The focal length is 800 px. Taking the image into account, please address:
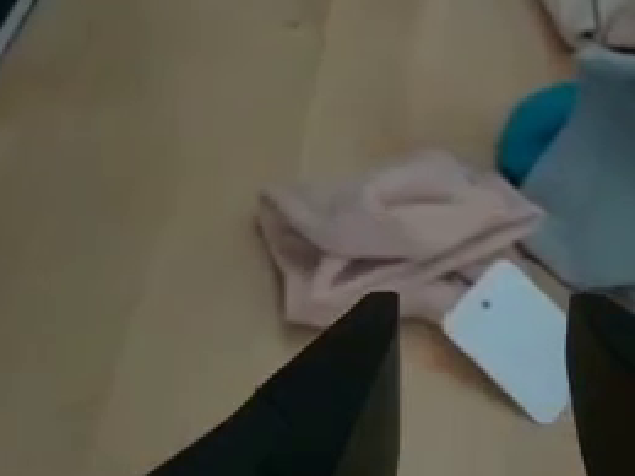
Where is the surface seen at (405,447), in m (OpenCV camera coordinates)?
(0.028, 0.065, 0.249)

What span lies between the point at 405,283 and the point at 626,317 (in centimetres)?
17.9

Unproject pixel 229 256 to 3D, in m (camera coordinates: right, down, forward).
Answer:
(-0.030, 0.006, 0.289)

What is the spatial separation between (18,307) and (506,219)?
0.536 feet

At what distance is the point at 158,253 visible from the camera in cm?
28.8

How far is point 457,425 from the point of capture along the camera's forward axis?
0.833ft

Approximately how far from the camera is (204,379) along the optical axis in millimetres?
259

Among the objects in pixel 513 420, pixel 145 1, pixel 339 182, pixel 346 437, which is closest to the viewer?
pixel 346 437

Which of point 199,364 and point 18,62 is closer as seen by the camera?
point 199,364

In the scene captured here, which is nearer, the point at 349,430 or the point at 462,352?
the point at 349,430

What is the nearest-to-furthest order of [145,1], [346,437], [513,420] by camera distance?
1. [346,437]
2. [513,420]
3. [145,1]

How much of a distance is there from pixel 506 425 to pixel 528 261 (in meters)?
0.068

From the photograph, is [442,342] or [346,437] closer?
[346,437]

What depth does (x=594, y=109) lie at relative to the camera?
290 mm

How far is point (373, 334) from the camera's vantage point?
9.0 cm

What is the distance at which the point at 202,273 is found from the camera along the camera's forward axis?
28.3 cm

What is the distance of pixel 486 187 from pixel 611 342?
19.2 cm

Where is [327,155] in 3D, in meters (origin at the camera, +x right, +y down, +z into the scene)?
(0.005, -0.033, 0.321)

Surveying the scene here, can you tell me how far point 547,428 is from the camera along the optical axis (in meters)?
0.255

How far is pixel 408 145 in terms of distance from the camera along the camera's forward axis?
328 mm

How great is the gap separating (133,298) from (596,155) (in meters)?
0.176

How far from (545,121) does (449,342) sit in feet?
0.355

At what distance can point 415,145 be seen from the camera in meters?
0.328
